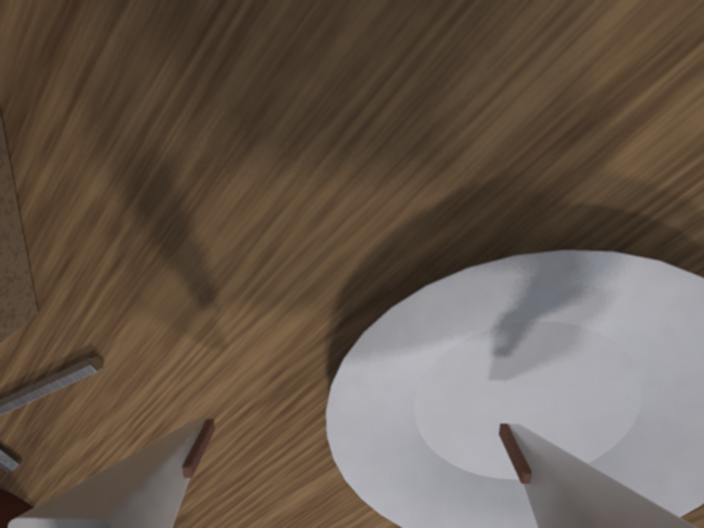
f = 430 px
Operator: In the camera on the hand, the plate at (534,367) is how much up or down from the gripper center line?
Robot: Up: 14 millimetres
Operator: gap between jaw tips and the hex key at (40,390)?
a. 128 millimetres
b. 180 millimetres
c. 252 millimetres
Robot: a
Operator: right shift needed to reach the plate at (534,367)?
a. Yes
b. No
Robot: a
Operator: Tool tip moves 10 millimetres along its heading. Still short of the spot at (523,506) afterwards?
a. No
b. Yes
Robot: b
Operator: What planar nudge makes the fingers point straight at the spot at (381,184)?
a. right: 7 millimetres / down: 76 millimetres
b. right: 7 millimetres / up: 76 millimetres
Robot: b
Operator: Can you see if the spot at (66,287) is left of the fingertips?
a. Yes
b. No
Robot: a
